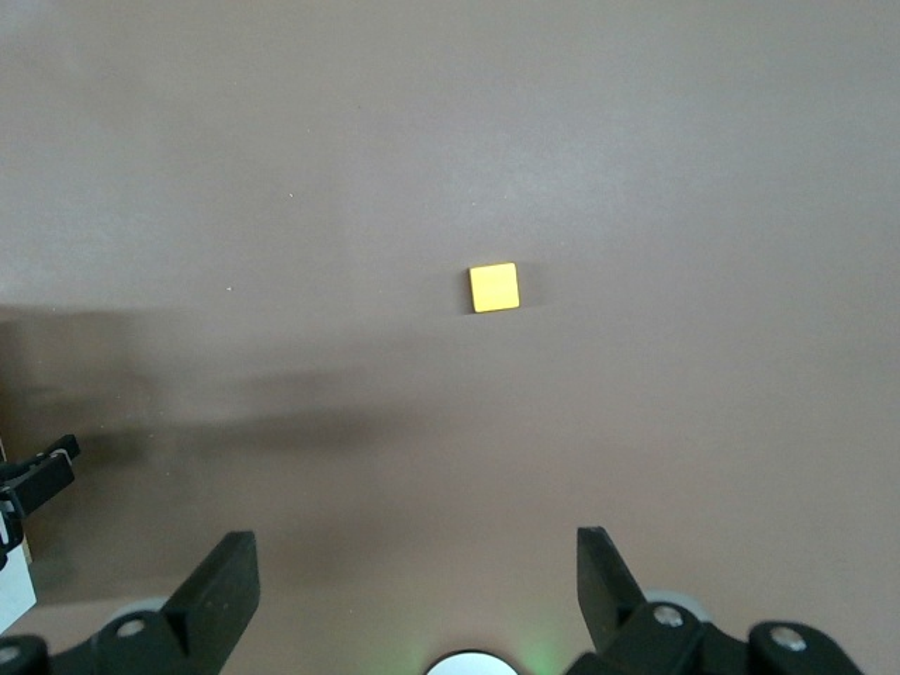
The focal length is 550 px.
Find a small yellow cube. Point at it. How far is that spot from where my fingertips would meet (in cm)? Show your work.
Where the fingertips would meet: at (417, 537), depth ≈ 16.4 cm
Small yellow cube: at (494, 287), depth ≈ 63.2 cm
Forward = object depth - fingertip depth = 63.2 - 16.4 = 46.8 cm
Right of the fingertips ≈ 5.8 cm
Down from the fingertips ≈ -12.0 cm
Distance = √(forward² + right² + down²) = √(46.8² + 5.8² + (-12.0)²) = 48.7 cm
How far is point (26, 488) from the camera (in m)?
0.532
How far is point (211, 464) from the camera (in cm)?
70.2
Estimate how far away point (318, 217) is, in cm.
64.8
